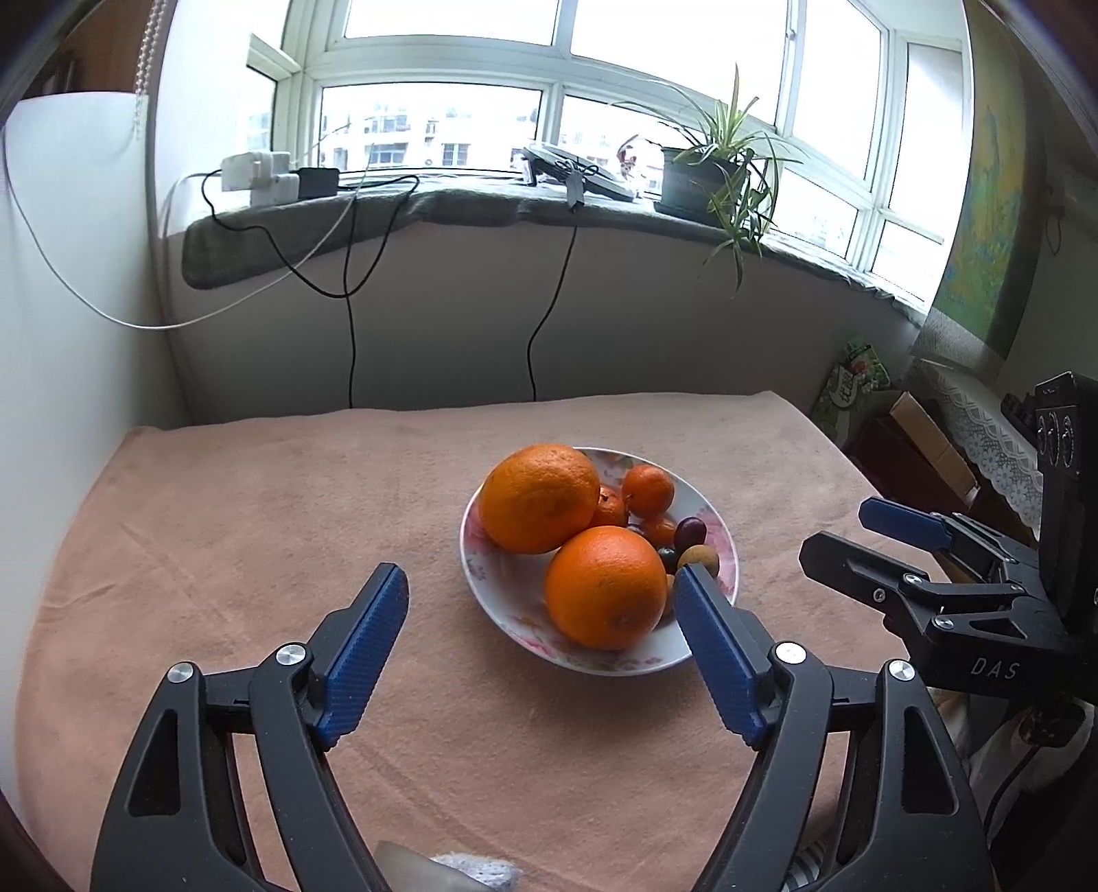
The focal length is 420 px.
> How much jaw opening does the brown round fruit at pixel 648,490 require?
About 1.4 inches
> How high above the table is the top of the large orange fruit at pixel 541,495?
About 3.1 inches
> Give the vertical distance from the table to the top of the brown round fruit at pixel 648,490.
About 1.9 inches
